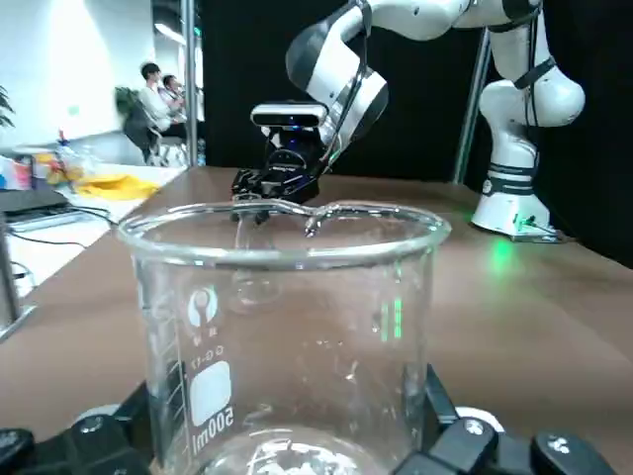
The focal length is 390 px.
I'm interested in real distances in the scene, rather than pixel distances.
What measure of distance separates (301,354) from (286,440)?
0.031 m

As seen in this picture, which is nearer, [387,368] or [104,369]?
[387,368]

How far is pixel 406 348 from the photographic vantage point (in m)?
0.138

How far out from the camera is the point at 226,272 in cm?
11.6

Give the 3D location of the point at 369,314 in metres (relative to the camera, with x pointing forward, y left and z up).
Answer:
(0.132, -0.018, -0.024)

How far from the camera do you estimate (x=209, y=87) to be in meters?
1.472

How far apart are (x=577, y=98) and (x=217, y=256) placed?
102.8cm

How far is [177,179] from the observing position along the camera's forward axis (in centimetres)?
134.4

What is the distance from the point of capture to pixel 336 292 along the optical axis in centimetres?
12.6

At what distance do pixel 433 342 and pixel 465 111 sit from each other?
4.393ft

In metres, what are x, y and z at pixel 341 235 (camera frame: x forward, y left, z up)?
(0.202, -0.012, 0.004)

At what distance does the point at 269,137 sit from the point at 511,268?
1.938ft

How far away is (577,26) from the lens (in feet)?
3.186

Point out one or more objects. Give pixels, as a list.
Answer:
- beaker (287, 336)

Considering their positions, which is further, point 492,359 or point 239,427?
point 492,359

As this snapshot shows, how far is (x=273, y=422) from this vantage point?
0.133 meters

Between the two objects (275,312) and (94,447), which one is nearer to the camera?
(94,447)

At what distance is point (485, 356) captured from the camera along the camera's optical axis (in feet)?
1.694
